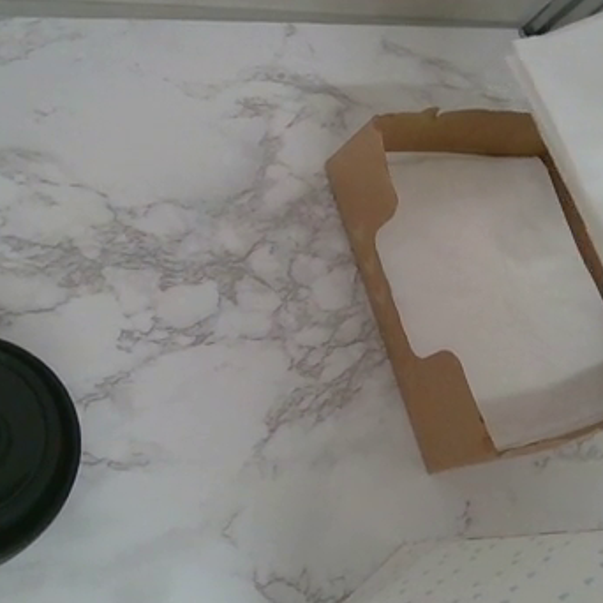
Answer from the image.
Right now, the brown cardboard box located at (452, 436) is 12.0 inches from the gripper tips.
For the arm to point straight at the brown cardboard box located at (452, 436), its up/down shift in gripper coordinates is 6.9 inches down.
